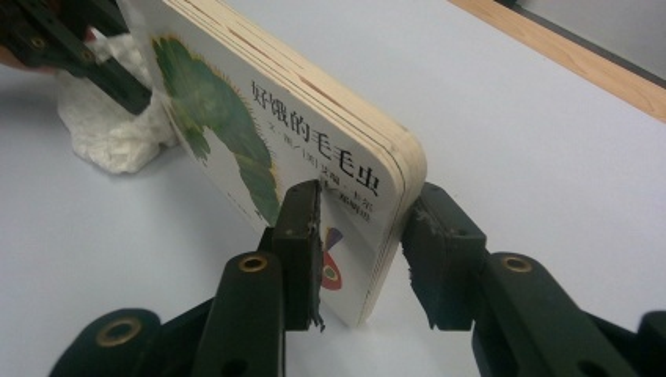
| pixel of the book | column 275, row 134 |
